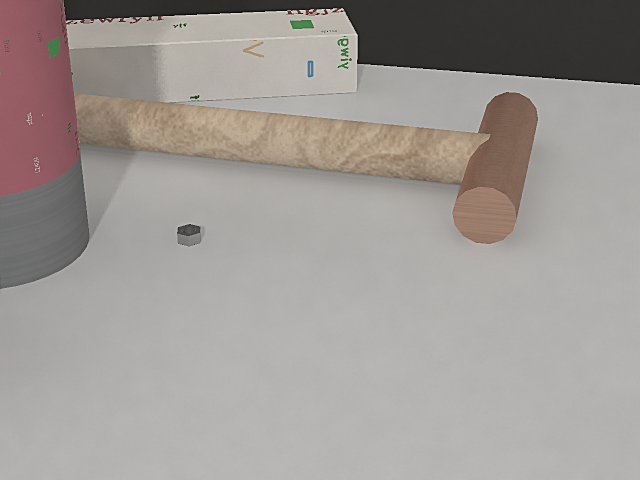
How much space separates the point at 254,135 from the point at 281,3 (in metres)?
0.47

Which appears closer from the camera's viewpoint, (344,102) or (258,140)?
(258,140)

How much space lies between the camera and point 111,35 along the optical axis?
60.9 centimetres

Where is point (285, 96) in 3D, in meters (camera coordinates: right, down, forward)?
(-0.019, -0.079, 0.624)

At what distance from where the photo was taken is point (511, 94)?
55.6 centimetres

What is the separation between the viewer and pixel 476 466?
0.35 m

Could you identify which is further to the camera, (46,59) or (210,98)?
(210,98)

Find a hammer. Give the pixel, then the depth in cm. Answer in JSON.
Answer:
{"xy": [340, 147], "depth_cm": 52.1}

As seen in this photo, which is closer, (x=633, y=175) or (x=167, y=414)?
(x=167, y=414)

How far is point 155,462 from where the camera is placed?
1.159 ft

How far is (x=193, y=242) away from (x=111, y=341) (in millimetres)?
76

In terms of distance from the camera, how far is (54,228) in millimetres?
448

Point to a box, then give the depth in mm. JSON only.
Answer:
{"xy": [215, 56], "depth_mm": 606}

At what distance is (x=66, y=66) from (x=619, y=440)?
246 mm

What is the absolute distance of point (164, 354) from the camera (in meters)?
0.41

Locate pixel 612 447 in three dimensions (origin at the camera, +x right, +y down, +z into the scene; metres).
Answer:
(0.093, 0.066, 0.360)

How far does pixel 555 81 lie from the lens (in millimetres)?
645

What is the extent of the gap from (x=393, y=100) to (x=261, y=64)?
75 millimetres

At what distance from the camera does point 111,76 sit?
0.60 meters
